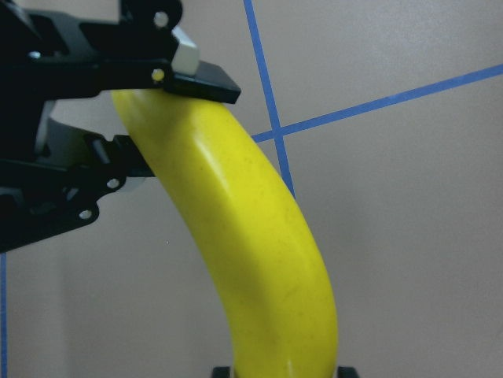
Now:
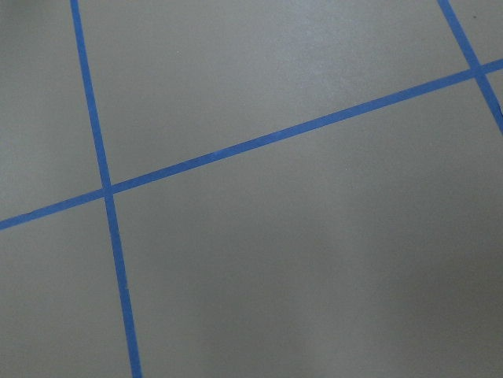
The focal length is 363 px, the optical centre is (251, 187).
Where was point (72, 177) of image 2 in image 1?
[242, 119]
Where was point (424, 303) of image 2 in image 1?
out of view
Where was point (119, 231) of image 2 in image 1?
[290, 170]
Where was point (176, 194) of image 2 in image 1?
[348, 137]
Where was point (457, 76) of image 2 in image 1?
out of view
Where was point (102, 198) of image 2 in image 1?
[272, 139]
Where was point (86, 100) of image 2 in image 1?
[254, 47]
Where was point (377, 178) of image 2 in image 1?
out of view
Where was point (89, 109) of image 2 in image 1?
[258, 56]
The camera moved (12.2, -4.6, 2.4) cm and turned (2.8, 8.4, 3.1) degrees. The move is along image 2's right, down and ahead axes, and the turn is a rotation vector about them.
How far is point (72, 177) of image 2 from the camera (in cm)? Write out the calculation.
Match in image 1: (242, 119)
Lens distortion: small
With the camera's turn undone = (242, 119) rotated by (-2.8, -8.4, -3.1) degrees = (185, 138)
Shift in x = 185 - 72 = 113 px
Pixels from centre = 185 - 251 = -66 px
Depth = (focal length * move right - pixels from centre * move ahead) / shift = (363 * 12.2 - (-66) * 2.4) / 113 = (4428.6 - (-158.4)) / 113 = 4587 / 113 = 40.6 cm
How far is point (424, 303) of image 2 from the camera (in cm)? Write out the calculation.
Match in image 1: out of view, so can't triangulate
Depth by eye ~ 31.6 cm
